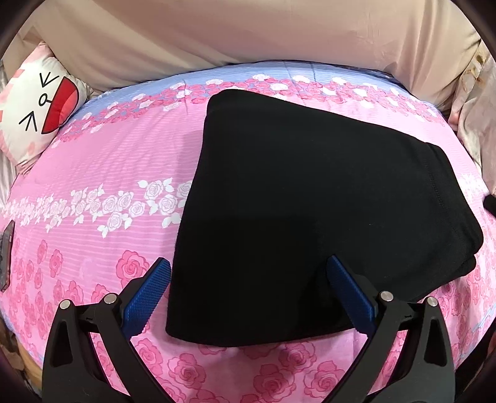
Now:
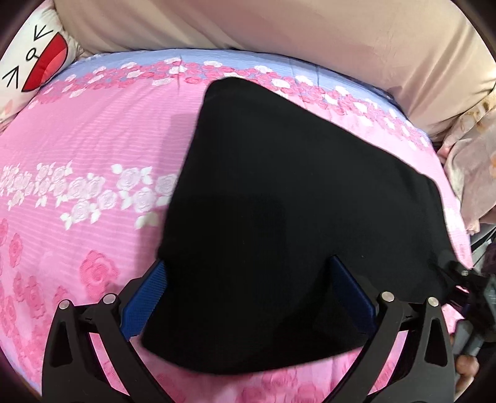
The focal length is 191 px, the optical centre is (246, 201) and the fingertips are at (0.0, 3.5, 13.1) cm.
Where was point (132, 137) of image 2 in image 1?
[153, 157]
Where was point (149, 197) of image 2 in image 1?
[172, 201]
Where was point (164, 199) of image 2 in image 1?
[184, 201]
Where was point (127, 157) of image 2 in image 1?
[151, 174]
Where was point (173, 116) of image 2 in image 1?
[186, 134]
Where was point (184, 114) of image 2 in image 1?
[196, 131]
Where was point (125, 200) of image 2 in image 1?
[152, 207]
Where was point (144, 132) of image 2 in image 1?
[163, 151]
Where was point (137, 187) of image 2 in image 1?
[161, 195]
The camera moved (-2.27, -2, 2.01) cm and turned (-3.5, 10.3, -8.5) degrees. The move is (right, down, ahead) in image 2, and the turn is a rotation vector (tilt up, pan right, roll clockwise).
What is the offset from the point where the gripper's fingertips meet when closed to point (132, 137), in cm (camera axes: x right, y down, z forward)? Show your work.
Match in image 1: (153, 157)
Lens distortion: too large to triangulate
Depth by eye ≈ 17.3 cm
Right of the camera ≈ -12.3 cm
Down from the camera ≈ -7.0 cm
Offset = (right, down, depth) − fingertips = (-12.3, -7.0, 17.3) − (0.0, 3.5, 13.1) = (-12.3, -10.5, 4.2) cm
Between the fingers? no
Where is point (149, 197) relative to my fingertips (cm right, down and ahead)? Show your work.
Match in image 1: (172, 201)
Lens distortion: small
Corrected for the turn = (172, 201) rotated by (3.5, -10.3, 8.5) degrees = (131, 174)
Parallax in y = 174 − 197 = -23 px
Pixels from centre = 174 − 201 = -27 px
Depth = (focal length × move down − pixels from centre × move ahead) ÷ parallax = (191 × (-2) − (-27) × 2.01) ÷ (-23) = (-382 − (-54.27)) ÷ (-23) = -327.73 ÷ (-23) = 14.2 cm
Right of the camera ≈ -7.8 cm
Down from the camera ≈ -0.4 cm
Offset = (right, down, depth) − fingertips = (-7.8, -0.4, 14.2) − (0.0, 3.5, 13.1) = (-7.8, -3.9, 1.1) cm
Between the fingers? no
